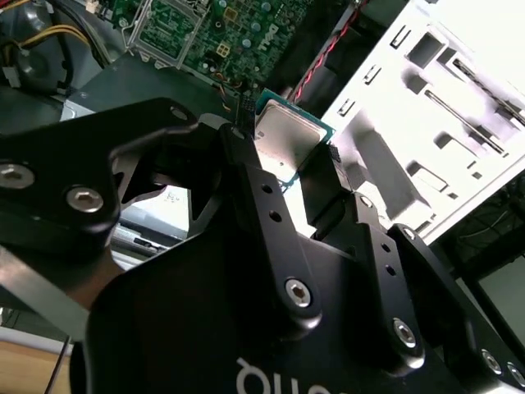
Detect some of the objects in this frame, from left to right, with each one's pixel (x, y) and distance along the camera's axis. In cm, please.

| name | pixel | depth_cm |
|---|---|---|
| yellow cable | [50, 31] | 26.0 |
| green motherboard | [237, 44] | 31.3 |
| red black twisted cable | [342, 32] | 17.7 |

